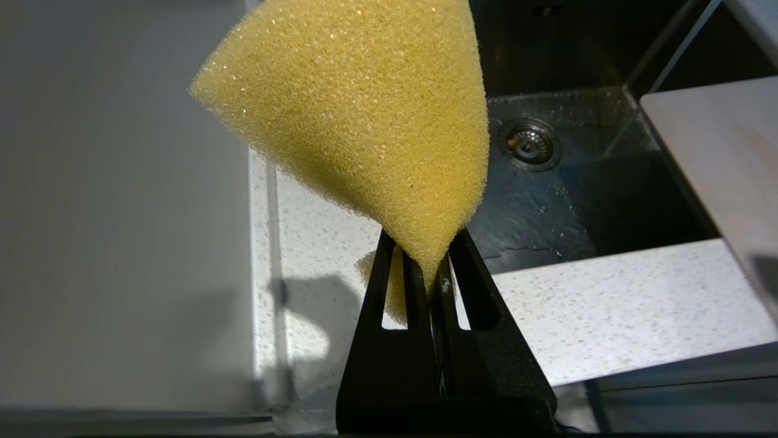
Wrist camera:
Q: To pick up the drain located at column 527, row 139, how wide is it across (inches)?
A: I'd put it at 4.6 inches.
